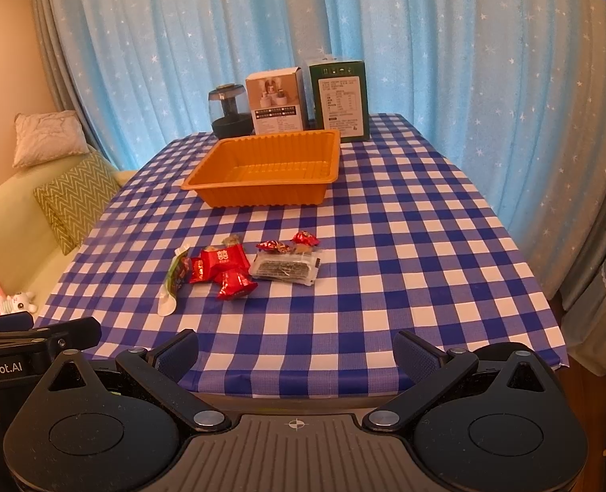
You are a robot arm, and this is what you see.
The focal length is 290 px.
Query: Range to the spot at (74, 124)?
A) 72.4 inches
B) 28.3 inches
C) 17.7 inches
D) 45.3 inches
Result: D
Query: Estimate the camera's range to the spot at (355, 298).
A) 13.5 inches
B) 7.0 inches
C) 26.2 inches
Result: A
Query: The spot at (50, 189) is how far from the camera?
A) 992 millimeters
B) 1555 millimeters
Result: A
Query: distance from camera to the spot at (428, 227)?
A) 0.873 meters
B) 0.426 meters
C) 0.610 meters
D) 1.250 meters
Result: B
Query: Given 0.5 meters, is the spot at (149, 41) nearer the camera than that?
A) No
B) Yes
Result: A
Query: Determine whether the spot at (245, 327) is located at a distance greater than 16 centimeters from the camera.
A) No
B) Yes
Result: B
